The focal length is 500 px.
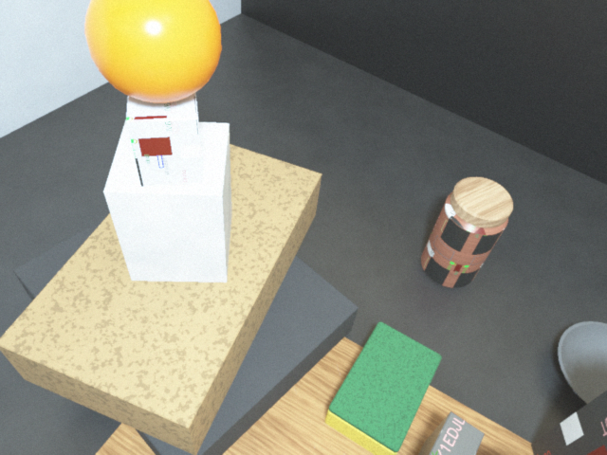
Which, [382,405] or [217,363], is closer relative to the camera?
[217,363]

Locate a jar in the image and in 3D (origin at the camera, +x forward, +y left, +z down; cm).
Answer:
[466,231], at (46.9, -15.3, 0.4)

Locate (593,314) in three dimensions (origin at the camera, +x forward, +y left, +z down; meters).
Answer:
(0.535, -0.311, 0.093)

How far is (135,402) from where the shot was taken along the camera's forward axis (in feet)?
1.07

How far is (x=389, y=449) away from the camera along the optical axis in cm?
39.7

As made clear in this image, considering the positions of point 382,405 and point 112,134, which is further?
point 112,134

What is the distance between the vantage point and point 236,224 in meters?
0.43

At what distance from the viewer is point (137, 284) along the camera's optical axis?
0.38m

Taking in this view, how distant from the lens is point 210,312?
373 mm

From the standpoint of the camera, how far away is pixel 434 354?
0.45m

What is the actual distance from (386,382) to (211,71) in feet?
0.96

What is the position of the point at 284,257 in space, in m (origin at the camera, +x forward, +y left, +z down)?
(0.437, 0.017, 0.026)

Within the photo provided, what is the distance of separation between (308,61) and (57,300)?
0.58 m

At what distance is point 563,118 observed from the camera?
25.80 inches

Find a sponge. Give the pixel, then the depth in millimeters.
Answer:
[383, 391], 421 millimeters

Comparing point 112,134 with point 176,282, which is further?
point 112,134

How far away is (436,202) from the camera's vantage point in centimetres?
62.4

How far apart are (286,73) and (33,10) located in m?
0.35

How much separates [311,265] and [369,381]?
6.15 inches
